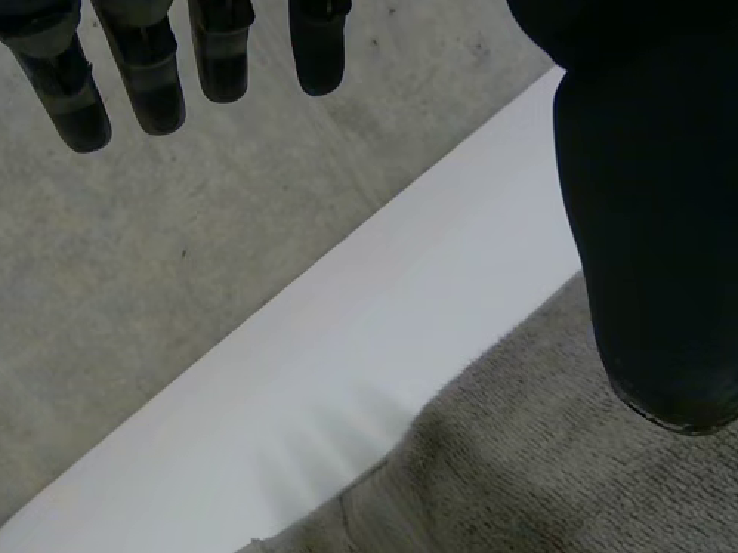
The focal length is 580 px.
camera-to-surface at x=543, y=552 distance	0.216 m.
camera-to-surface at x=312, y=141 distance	0.645 m.
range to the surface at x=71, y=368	0.575 m.
